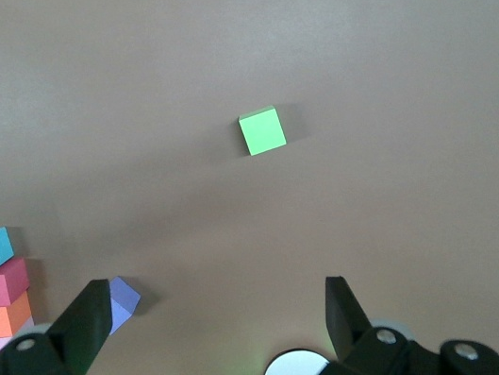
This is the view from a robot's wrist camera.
How far is the green block seen at column 261, row 127 laterally from where the fingertips are? -> 43 mm to the right.
Where is the green block seen at column 261, row 127 vertically relative to where my hand is pointing, in the wrist camera image? -> 47 mm up.
How deep is the green block seen at column 261, row 127 relative to the fingertips, in the gripper's pointing direction? -> 428 mm.
